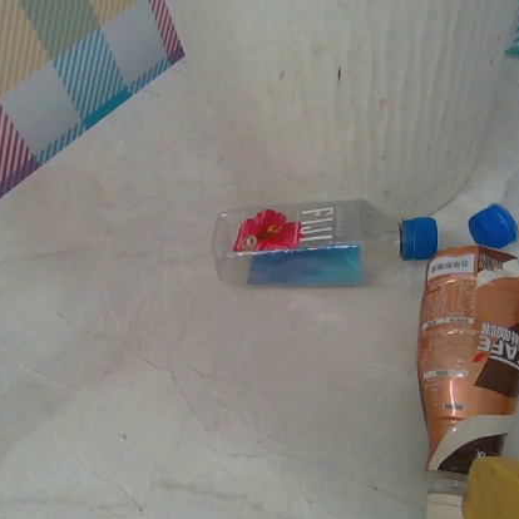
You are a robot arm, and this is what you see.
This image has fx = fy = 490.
Suppose the image is mirrored top-to-bottom; is the Fiji bottle @ (311, 245) then positioned lower in it than the brown coffee bottle @ (470, 356)?

yes

Which side of the brown coffee bottle @ (470, 356) needs a block so the Fiji bottle @ (311, 245) can't slide sideways into it, right or left, from the camera's view?

left

Rejecting the object shown lower in the frame, which of the brown coffee bottle @ (470, 356) or the Fiji bottle @ (311, 245) would be chosen?

the Fiji bottle

Seen from the reverse side of a transparent slide of this photo, which side of the Fiji bottle @ (311, 245) is the brown coffee bottle @ (470, 356) on: left or right?

left

